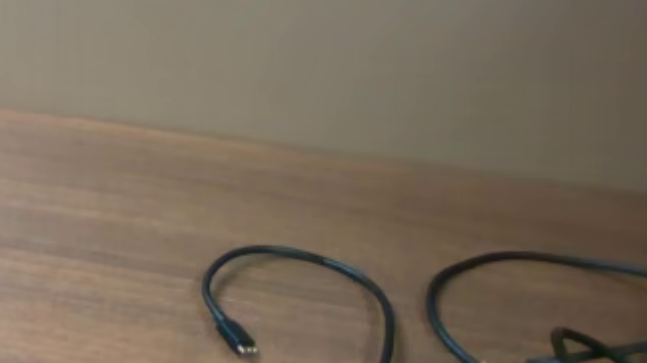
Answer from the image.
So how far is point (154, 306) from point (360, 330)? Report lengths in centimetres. Roughly 12.7 centimetres in a straight line.
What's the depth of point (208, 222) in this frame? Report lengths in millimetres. Around 486 millimetres.
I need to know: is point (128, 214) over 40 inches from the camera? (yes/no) No
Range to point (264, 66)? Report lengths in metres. Approximately 0.606 metres.
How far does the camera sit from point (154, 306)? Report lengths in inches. The camera is 15.4 inches from point (154, 306).
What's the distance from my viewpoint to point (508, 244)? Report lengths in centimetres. That's 54.0 centimetres.
